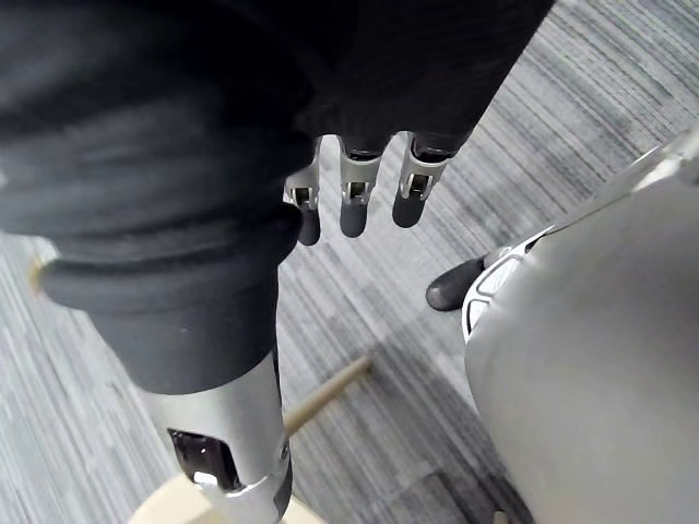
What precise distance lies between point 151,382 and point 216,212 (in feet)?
0.123

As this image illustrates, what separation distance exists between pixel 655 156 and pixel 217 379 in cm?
20.4

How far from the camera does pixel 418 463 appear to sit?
60.5 cm

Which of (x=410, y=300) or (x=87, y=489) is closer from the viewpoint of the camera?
(x=410, y=300)

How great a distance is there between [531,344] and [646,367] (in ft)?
0.127

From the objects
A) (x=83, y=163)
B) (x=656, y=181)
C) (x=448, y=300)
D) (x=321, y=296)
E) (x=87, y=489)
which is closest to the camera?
(x=83, y=163)

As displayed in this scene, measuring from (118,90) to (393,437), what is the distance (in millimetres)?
687

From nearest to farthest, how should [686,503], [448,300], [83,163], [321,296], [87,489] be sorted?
[83,163]
[686,503]
[448,300]
[321,296]
[87,489]

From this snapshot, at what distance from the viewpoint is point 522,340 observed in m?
0.136

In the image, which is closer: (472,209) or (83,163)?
(83,163)

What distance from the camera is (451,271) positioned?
57.3 cm

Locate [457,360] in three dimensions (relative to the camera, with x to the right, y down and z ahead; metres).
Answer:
(0.204, 0.152, 0.578)

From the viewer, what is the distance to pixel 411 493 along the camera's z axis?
24.03 inches

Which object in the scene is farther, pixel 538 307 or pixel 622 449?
pixel 538 307

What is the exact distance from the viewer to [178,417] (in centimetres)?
6.6

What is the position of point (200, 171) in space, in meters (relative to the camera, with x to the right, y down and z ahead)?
(-0.017, -0.013, 0.041)

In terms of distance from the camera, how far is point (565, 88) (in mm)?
515

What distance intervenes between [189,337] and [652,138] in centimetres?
66.8

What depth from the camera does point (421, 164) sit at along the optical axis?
13.7 cm

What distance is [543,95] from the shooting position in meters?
0.526

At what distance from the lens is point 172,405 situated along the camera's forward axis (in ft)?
0.212

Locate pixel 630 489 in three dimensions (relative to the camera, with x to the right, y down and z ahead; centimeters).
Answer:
(7.9, 5.9, 8.8)

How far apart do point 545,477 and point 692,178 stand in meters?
0.116
